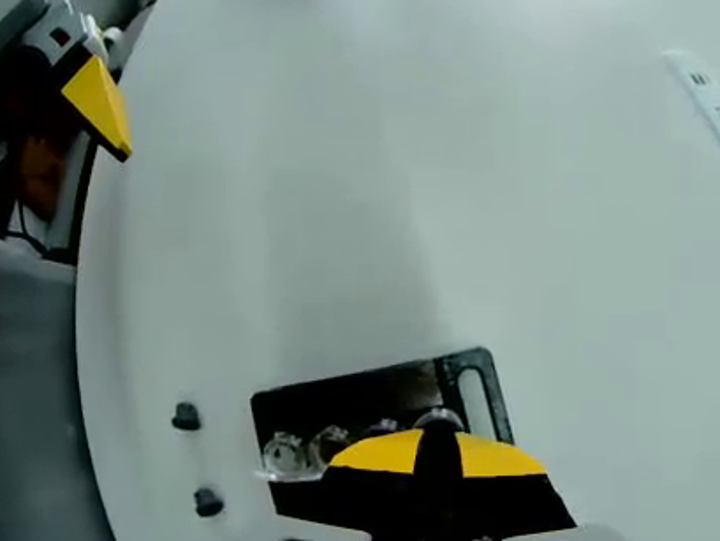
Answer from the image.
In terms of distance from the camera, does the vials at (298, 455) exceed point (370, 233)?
no
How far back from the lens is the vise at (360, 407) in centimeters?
~14.8 cm
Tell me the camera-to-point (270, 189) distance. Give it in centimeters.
~24.1 cm
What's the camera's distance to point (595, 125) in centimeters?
~20.9 cm
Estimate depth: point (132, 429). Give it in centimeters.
~21.4 cm
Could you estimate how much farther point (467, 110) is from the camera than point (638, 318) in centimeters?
~6.1 cm
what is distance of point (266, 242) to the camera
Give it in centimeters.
~23.0 cm
